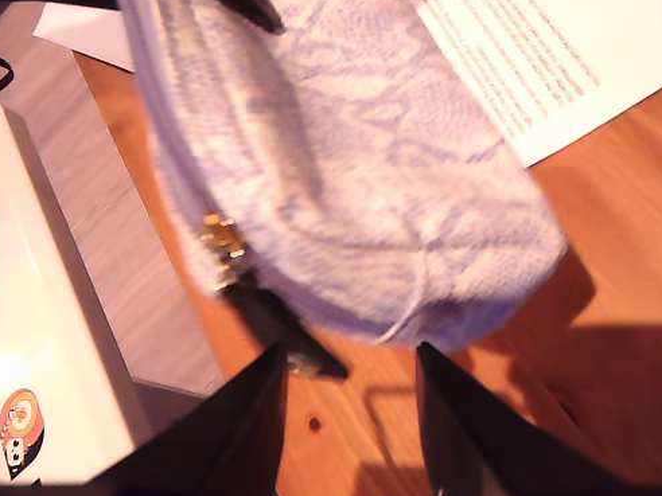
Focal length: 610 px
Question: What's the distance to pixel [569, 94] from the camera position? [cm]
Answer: 28.5

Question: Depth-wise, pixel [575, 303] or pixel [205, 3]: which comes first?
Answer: pixel [205, 3]

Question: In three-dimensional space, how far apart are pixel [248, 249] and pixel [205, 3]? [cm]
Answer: 6.2

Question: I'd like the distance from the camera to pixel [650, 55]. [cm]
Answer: 27.2

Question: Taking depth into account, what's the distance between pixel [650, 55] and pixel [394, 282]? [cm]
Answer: 21.7

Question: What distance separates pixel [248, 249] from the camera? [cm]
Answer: 12.2

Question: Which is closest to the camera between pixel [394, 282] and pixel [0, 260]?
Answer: pixel [394, 282]

